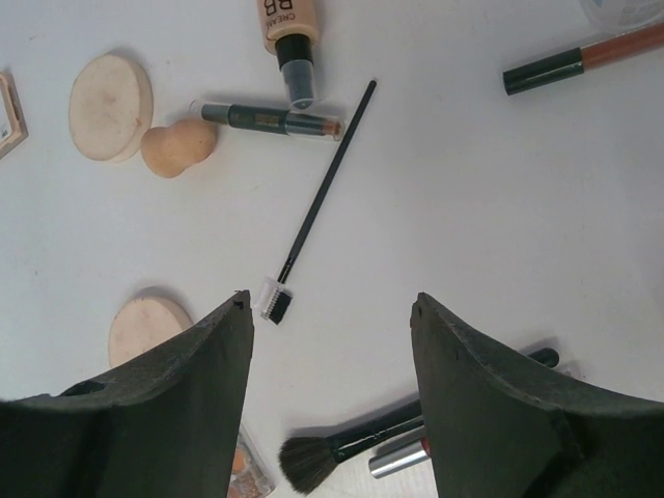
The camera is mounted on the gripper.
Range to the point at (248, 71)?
Approximately 12.9in.
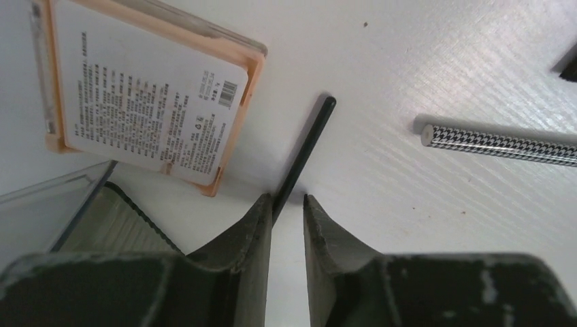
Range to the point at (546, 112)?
Approximately 4.6in.
